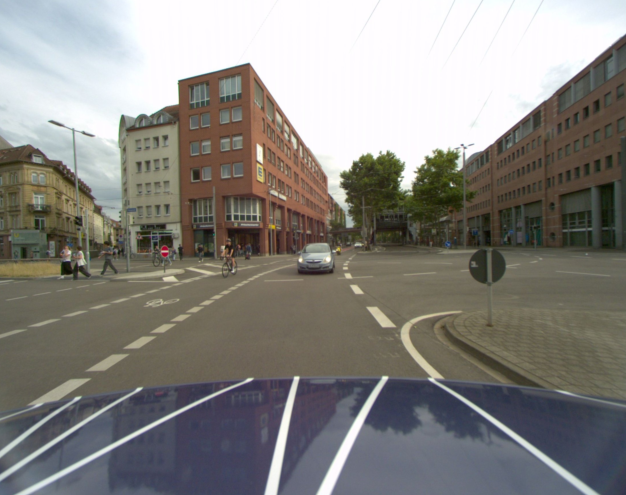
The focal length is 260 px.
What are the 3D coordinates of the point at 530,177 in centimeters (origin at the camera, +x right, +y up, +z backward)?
(3247, 1051, -4153)

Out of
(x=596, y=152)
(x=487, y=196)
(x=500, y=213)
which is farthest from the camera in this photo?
(x=487, y=196)

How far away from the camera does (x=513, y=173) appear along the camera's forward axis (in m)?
46.5

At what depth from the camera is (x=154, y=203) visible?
32.4m

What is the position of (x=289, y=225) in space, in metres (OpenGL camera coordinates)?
(-4.35, 3.76, -44.50)

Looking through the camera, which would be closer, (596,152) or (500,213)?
(596,152)

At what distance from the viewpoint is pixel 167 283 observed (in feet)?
36.3

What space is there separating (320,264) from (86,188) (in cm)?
7786

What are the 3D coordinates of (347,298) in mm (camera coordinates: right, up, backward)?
(1003, -1563, -8080)

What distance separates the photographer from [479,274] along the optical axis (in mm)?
4438

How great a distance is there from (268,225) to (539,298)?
29155mm

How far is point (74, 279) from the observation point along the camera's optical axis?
13.3 meters

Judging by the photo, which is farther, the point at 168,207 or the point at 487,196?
the point at 487,196

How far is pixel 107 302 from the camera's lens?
7720mm

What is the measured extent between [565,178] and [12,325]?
48.8 meters

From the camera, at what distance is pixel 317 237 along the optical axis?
68.3 metres

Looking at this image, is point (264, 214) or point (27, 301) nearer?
point (27, 301)

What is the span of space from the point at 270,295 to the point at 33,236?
46.5 meters

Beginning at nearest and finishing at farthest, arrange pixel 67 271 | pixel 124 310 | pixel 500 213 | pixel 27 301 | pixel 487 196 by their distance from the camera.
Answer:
pixel 124 310 → pixel 27 301 → pixel 67 271 → pixel 500 213 → pixel 487 196

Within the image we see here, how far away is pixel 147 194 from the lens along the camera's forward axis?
1294 inches

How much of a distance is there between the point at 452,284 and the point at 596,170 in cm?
3924

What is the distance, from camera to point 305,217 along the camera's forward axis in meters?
54.4

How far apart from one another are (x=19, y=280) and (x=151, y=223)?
2148 centimetres
